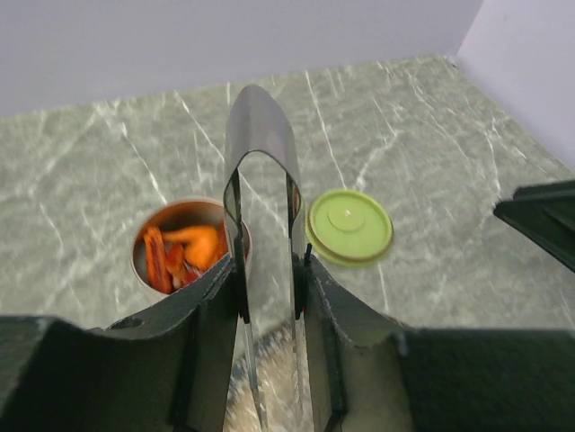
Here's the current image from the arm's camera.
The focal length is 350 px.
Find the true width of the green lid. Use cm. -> 10.5
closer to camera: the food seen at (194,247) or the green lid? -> food
